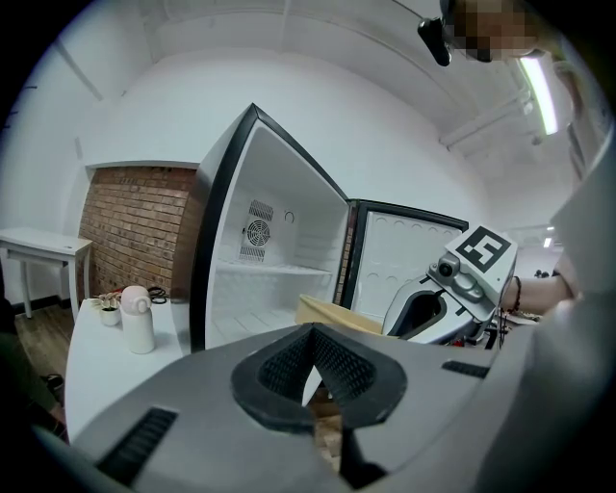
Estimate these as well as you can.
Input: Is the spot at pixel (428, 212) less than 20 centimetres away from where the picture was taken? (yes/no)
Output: No.
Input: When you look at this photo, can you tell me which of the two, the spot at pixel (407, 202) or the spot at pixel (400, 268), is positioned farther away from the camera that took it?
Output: The spot at pixel (407, 202).
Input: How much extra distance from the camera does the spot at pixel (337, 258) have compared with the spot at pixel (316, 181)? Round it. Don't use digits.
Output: Twelve centimetres.
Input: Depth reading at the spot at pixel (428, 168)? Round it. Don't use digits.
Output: One hundred twelve centimetres.
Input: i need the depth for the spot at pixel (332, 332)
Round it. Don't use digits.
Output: Nine centimetres.
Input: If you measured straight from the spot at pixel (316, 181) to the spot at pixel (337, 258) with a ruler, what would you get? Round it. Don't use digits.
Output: Twenty-five centimetres.
